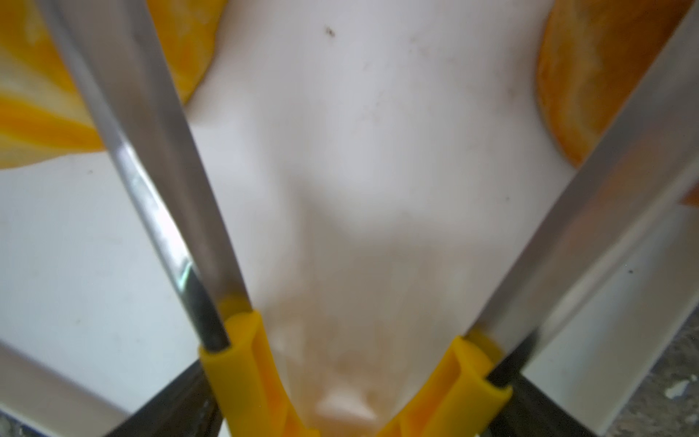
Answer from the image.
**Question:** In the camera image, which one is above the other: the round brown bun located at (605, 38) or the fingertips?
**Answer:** the round brown bun located at (605, 38)

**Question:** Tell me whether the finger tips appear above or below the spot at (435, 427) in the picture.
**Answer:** above

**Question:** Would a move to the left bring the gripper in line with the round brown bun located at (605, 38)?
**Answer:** no

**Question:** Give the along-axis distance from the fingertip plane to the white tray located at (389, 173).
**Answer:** 31 mm

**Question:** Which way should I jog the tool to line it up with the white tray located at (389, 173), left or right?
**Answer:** right

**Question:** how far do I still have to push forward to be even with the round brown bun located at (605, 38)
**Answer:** 18 mm

